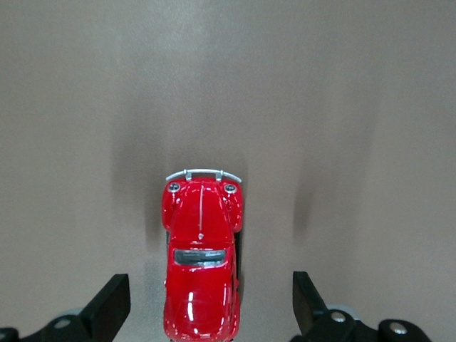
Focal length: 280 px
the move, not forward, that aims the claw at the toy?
left by 0.4 centimetres, up by 2.0 centimetres
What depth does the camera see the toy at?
about 14.6 centimetres
